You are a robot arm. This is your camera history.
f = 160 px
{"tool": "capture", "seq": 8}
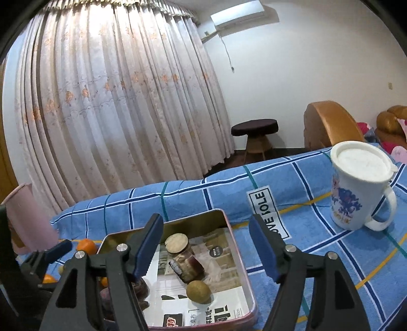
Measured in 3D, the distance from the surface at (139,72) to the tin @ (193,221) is 56 in.
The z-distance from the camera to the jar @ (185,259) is 6 in.
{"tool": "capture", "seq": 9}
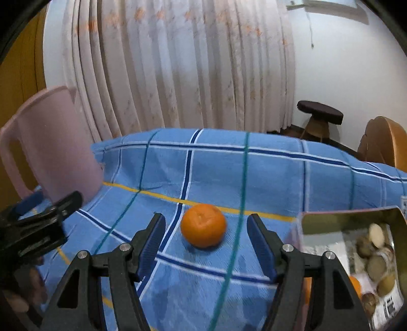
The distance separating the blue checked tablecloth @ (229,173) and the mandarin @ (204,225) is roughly 3 in.
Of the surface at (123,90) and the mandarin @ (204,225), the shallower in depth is the mandarin @ (204,225).
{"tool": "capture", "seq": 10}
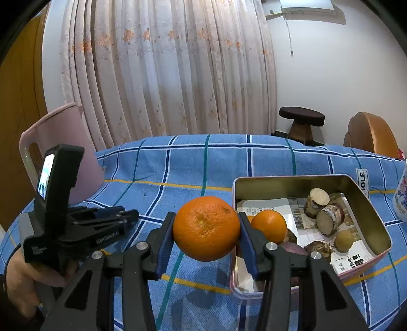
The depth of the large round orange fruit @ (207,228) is 4 in.
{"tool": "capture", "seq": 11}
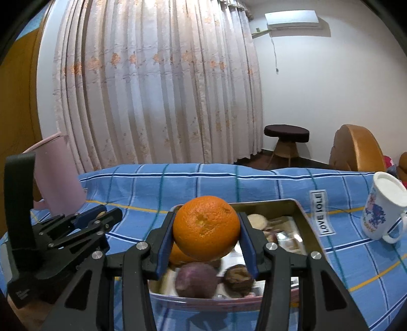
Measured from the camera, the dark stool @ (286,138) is 65 in away.
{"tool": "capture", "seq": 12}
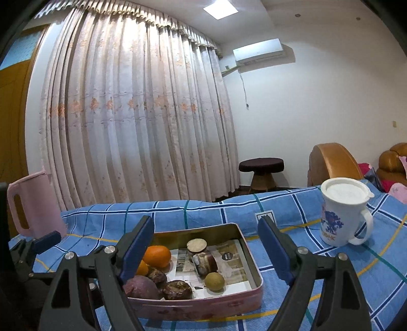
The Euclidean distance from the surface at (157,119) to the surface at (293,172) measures 81 in.
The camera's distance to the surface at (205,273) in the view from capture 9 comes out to 5 in.
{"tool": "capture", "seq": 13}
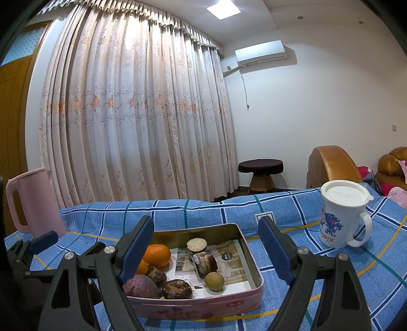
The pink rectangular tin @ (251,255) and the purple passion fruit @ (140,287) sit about 6 in from each other.
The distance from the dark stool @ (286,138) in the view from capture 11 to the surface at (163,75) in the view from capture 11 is 58 in.
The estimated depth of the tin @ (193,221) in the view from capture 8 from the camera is 8 in.
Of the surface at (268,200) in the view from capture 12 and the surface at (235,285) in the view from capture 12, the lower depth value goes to the surface at (235,285) in the view from capture 12.
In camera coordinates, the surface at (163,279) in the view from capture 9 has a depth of 5 in.
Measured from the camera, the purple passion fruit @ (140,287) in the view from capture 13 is 5 in away.
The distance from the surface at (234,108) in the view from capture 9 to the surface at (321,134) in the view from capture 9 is 46 in.
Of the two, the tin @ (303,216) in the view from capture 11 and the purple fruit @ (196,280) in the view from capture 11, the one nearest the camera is the purple fruit.
